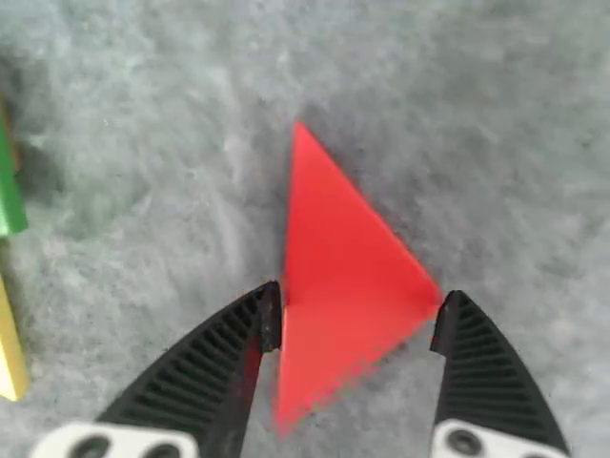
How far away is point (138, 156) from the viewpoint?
0.123 meters

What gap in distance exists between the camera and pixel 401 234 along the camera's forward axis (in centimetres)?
13.2

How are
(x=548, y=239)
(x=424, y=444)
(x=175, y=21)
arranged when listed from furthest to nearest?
(x=424, y=444), (x=548, y=239), (x=175, y=21)

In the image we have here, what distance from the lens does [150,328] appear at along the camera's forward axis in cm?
13.7

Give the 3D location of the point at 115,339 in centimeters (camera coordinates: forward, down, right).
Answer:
(13.8, 3.5, -6.3)

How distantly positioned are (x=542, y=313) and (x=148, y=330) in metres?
0.128

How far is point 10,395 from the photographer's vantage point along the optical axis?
0.132 metres

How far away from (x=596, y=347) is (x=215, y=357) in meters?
0.128

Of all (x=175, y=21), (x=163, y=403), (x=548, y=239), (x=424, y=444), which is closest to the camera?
(x=163, y=403)

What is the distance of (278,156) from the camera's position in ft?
0.409

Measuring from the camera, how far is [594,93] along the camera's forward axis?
123 millimetres

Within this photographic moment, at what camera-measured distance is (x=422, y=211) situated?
0.131 metres

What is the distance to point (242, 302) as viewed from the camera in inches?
4.46

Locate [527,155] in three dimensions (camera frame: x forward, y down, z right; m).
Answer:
(0.127, -0.022, 0.063)

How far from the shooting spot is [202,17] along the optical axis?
114 millimetres

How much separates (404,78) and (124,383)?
0.130 meters

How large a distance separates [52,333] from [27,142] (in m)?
0.059

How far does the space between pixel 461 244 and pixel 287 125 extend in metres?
0.065

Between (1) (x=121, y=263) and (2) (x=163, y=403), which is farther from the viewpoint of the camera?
(1) (x=121, y=263)

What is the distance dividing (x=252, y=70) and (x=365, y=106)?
0.033 metres

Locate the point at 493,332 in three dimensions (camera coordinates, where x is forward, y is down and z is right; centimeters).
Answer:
(10.1, 2.4, 4.2)

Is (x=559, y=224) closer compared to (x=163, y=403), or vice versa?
(x=163, y=403)

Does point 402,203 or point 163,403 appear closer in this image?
point 163,403
